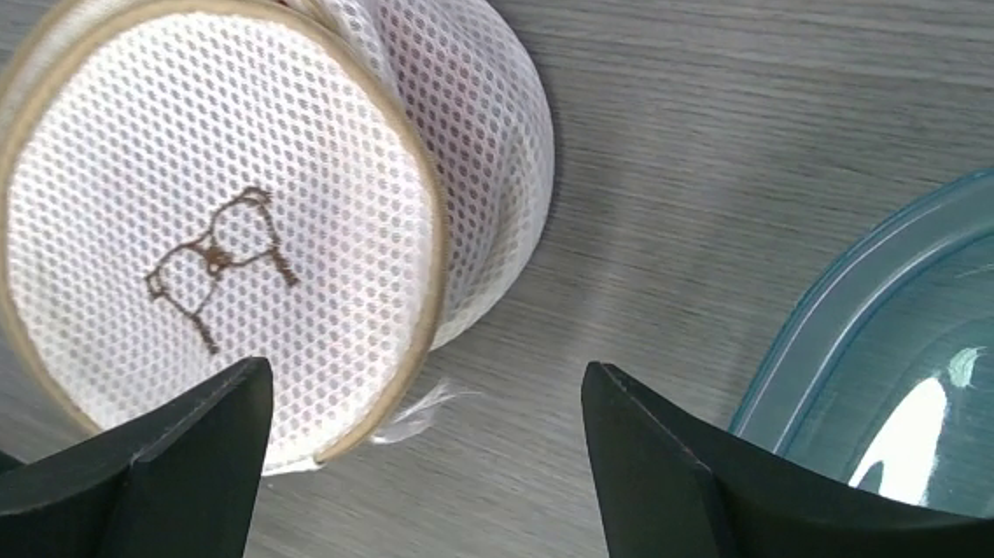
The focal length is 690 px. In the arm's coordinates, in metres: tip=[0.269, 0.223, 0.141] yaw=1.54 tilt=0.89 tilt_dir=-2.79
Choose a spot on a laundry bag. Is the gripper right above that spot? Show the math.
Laundry bag: pixel (277, 158)
Spot straight below the gripper: (566, 320)
Error right in the image ~ -0.069 m
Error up in the image ~ 0.055 m
Image right, in the arm's axes = (cos(yaw), sin(yaw)) = (cos(1.54), sin(1.54)) = (0.031, 1.000)
Image up, in the arm's axes = (-sin(yaw), cos(yaw)) = (-1.000, 0.031)
Move = error right * image right + error up * image up = -0.069 * (0.031, 1.000) + 0.055 * (-1.000, 0.031) = (-0.057, -0.067) m
Goal = tip + move = (0.269, 0.223) + (-0.057, -0.067) = (0.212, 0.156) m
Distance to move = sqrt((-0.057)**2 + (-0.067)**2) = 0.088 m
Lined up (within 0.02 m)? 0.088 >= 0.02, so no
